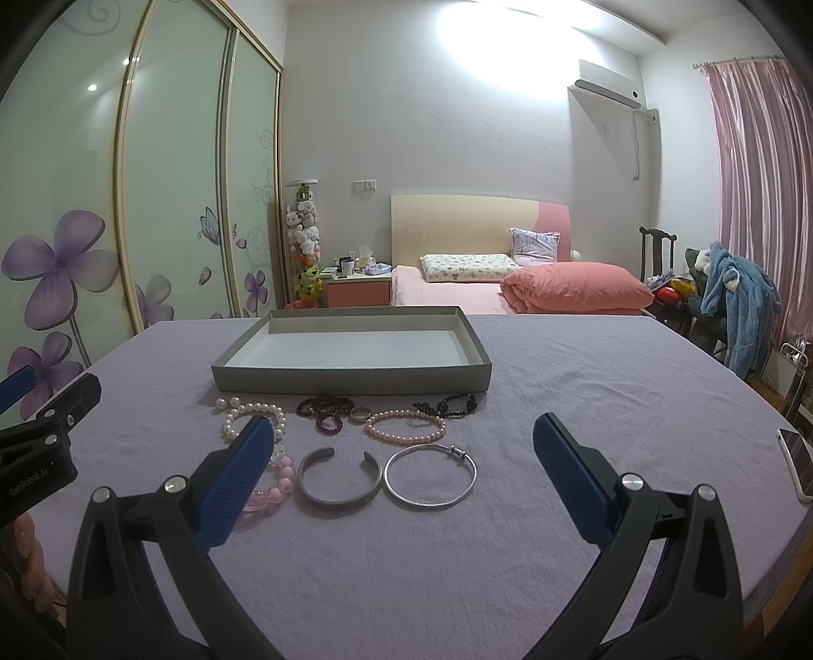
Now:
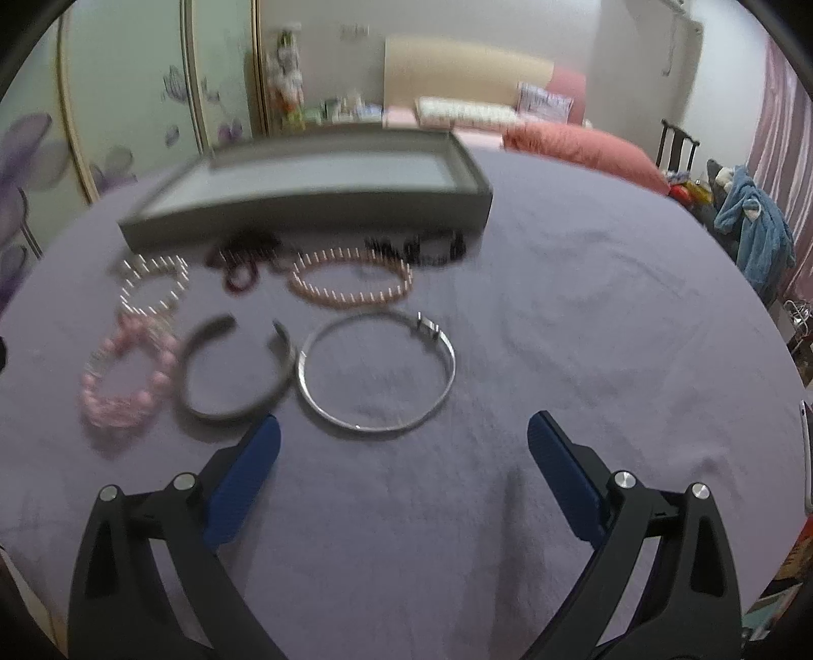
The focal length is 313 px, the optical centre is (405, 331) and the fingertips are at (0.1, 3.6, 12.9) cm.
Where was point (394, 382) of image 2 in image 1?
[441, 483]
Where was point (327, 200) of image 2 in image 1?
[379, 376]
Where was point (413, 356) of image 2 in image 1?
[450, 468]
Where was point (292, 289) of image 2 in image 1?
[368, 433]
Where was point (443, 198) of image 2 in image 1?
[459, 370]
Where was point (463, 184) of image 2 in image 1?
[472, 356]
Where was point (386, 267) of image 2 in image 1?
[428, 420]
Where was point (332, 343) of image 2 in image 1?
[400, 464]
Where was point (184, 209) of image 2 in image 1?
[275, 371]
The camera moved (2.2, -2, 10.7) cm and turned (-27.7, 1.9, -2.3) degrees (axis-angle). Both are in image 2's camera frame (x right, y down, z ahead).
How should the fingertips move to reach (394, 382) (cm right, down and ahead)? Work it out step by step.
Match in image 1: (441, 483)
Lens distortion: too large to triangulate
Depth by eye ≈ 13.5 cm
Right of the camera = (x − centre x) × depth / focal length = (394 − 405) × 13.5 / 313 = -0.5 cm
Down from the camera = (y − centre y) × depth / focal length = (382 − 331) × 13.5 / 313 = 2.2 cm
Offset = (right, down, depth) − fingertips = (-0.5, 2.2, 13.5) − (0.1, 3.6, 12.9) = (-0.6, -1.4, 0.6) cm
Between the fingers? maybe
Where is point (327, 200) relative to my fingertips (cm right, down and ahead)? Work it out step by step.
Match in image 1: (379, 376)
Lens distortion: too large to triangulate
Depth by eye ≈ 19.3 cm
Right of the camera ≈ -5.2 cm
Down from the camera ≈ -8.8 cm
Offset = (right, down, depth) − fingertips = (-5.2, -8.8, 19.3) − (0.1, 3.6, 12.9) = (-5.3, -12.4, 6.4) cm
Between the fingers? no
